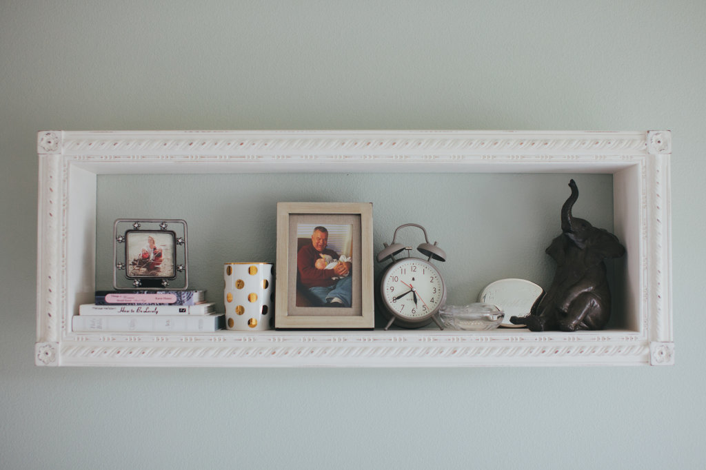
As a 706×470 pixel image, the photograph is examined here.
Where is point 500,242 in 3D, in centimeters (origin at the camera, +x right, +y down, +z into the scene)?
(38, 2, 135)

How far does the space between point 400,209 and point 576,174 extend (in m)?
0.46

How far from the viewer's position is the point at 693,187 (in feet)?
4.47

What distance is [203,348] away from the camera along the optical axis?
116cm

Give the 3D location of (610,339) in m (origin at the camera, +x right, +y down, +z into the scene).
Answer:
(0.57, 0.23, 1.17)

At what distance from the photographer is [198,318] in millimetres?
1183

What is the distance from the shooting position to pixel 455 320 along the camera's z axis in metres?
1.22

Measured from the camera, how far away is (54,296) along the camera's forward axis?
1.17m

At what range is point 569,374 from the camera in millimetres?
1338

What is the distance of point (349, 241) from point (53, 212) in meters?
0.67

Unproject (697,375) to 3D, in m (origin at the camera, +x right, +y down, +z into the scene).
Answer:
(0.88, 0.36, 1.34)

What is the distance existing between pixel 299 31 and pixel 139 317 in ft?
2.70

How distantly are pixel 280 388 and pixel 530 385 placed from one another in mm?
639

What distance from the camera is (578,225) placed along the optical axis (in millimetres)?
1263

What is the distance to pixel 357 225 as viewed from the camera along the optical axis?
123 centimetres

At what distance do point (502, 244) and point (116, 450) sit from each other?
1.12 meters

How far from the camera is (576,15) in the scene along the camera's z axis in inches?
54.4

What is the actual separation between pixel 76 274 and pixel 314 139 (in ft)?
2.13

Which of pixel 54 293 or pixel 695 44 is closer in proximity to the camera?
pixel 54 293
